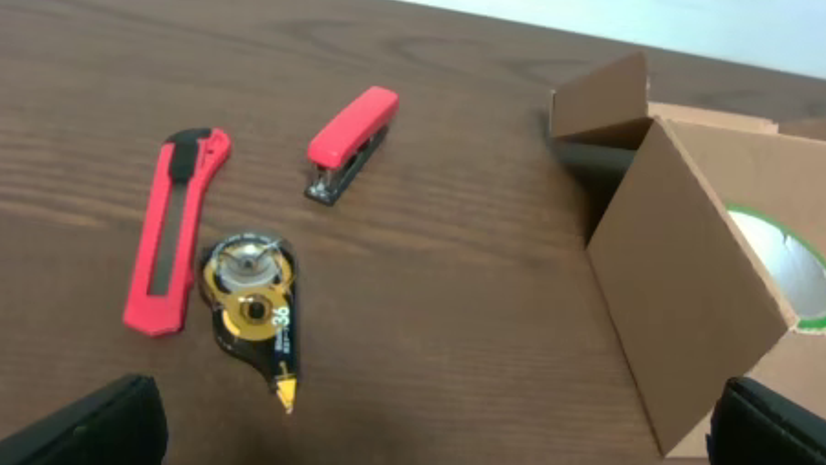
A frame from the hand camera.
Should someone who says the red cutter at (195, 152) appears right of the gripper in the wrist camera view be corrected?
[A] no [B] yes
B
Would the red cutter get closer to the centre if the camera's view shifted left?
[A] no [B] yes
B
